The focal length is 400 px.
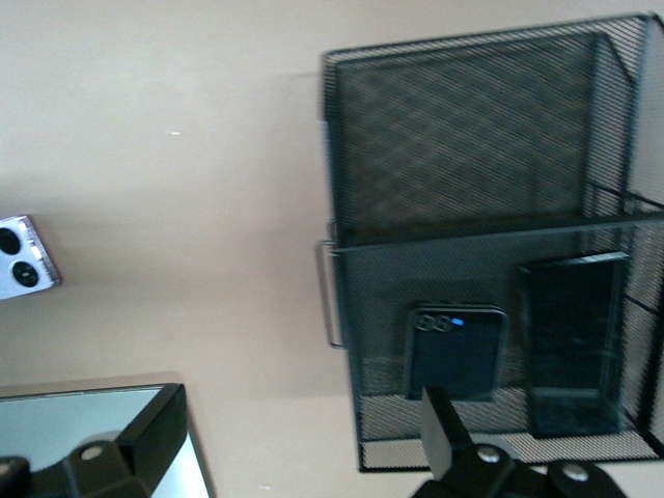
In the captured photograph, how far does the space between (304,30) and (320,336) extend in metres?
0.320

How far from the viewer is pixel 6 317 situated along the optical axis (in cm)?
48.6

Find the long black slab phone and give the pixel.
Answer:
(574, 342)

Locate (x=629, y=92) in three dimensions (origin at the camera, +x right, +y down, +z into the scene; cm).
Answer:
(23.5, -12.6, 31.7)

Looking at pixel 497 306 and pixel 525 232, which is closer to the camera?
pixel 525 232

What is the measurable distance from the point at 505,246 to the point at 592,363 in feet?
0.388

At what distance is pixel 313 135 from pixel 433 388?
0.308 metres

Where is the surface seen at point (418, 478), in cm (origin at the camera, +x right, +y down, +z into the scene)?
(11.1, 30.1, 52.6)

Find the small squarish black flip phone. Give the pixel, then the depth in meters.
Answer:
(453,350), 0.307 meters

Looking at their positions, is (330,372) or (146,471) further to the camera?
(330,372)

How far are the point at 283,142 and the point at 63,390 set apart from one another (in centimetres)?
43.2

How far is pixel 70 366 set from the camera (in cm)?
50.3

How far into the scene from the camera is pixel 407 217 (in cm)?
42.0

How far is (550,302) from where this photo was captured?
0.963 feet

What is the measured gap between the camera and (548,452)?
1.062 ft

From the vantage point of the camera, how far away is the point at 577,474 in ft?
0.311

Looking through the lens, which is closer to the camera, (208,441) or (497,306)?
(497,306)

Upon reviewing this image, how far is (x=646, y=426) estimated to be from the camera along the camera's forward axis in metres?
0.329

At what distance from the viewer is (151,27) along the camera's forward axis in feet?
1.237
